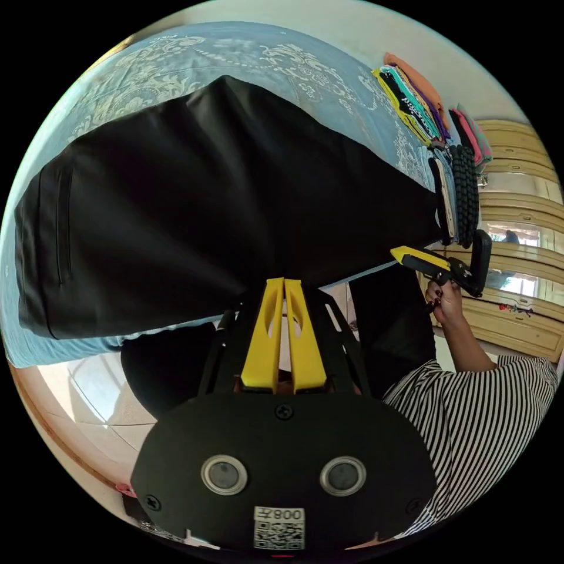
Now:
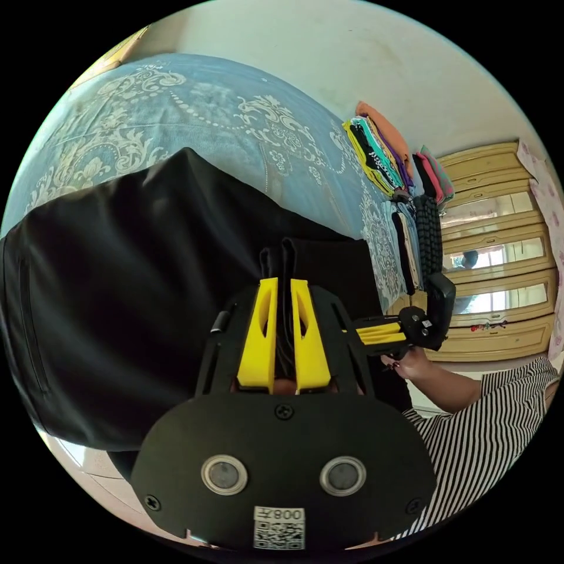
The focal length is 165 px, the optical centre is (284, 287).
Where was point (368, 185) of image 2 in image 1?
[402, 128]
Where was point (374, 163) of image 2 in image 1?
[408, 108]
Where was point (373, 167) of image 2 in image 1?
[407, 112]
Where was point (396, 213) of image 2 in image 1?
[433, 159]
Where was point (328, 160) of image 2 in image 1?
[358, 97]
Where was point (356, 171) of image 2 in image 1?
[389, 112]
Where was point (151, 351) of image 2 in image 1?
[186, 224]
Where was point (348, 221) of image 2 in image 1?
[381, 149]
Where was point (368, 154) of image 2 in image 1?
[401, 100]
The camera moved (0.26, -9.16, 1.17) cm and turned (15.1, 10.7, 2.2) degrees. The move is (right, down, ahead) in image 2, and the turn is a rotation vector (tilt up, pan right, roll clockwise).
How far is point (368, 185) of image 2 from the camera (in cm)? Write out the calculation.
In image 1: (402, 128)
Lens distortion: too large to triangulate
Depth ≈ 58.3 cm
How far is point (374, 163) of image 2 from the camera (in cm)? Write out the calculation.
In image 1: (408, 108)
Lens distortion: too large to triangulate
Depth ≈ 56.3 cm
